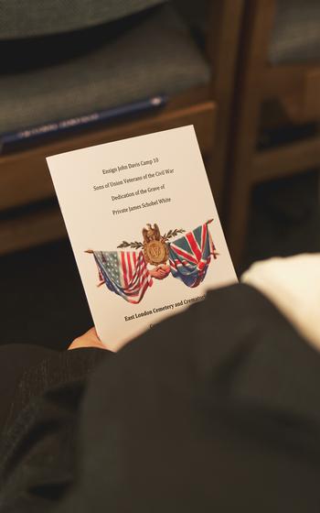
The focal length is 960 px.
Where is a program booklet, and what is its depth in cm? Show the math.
Position in the image: (142, 228)
Opposite edges: (129, 138), (153, 325)
Span in pixels = √((153 − 129)² + (325 − 138)²) = 189 px
Real span ≈ 18.5 cm
Distance from the camera = focal length × real span / span in pixels = 960 × 18.5 / 189 = 94.0 cm
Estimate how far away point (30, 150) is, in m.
1.244
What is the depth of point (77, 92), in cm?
121.0
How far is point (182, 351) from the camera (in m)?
0.645
